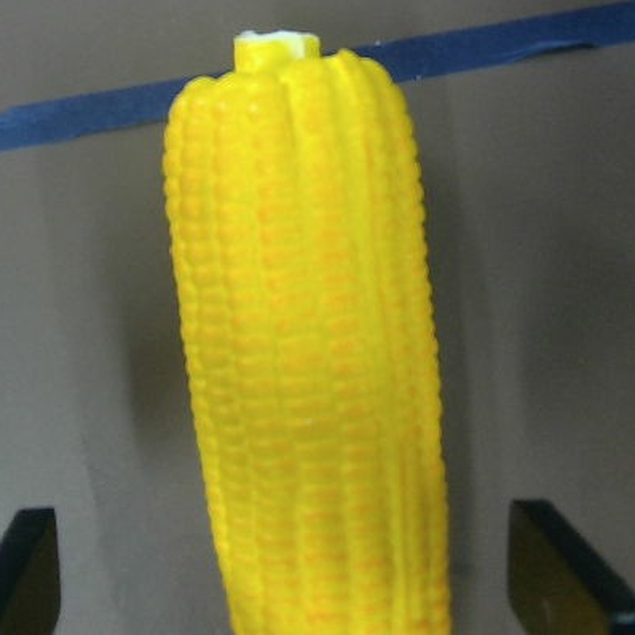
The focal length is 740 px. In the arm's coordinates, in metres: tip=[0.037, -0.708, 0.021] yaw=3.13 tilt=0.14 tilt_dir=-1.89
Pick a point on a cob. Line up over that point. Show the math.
Cob: at (292, 189)
Where the gripper would land: (278, 521)
Gap right in the picture ≈ 0.000 m
Gap up in the picture ≈ 0.069 m
Picture right, in the arm's axes = (cos(yaw), sin(yaw)) = (cos(3.13), sin(3.13)) = (-1.000, 0.012)
Picture up, in the arm's axes = (-sin(yaw), cos(yaw)) = (-0.012, -1.000)
Move = gap right × picture right + gap up × picture up = 0.000 × (-1.000, 0.012) + 0.069 × (-0.012, -1.000) = (-0.001, -0.069) m
Target = tip + move = (0.037, -0.708) + (-0.001, -0.069) = (0.036, -0.777) m
Length of the move = √((-0.001)² + (-0.069)²) = 0.069 m
Lined up before the move (within 0.02 m)? 0.069 ≥ 0.02, so no
